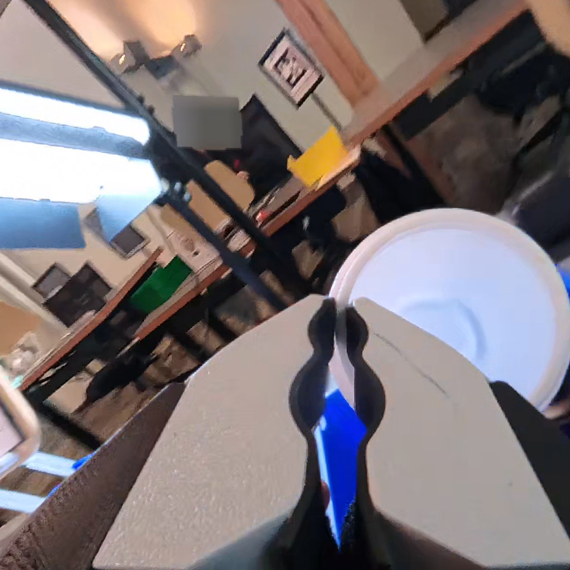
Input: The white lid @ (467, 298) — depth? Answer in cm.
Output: 13.9cm or so.
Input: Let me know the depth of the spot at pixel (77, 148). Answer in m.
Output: Approximately 0.610m.
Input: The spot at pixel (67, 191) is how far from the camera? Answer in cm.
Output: 81.5cm.
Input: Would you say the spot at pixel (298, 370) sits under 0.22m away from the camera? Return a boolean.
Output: true
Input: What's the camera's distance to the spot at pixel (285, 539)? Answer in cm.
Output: Its depth is about 6.5cm.
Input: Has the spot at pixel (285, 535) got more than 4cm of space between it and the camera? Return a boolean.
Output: true
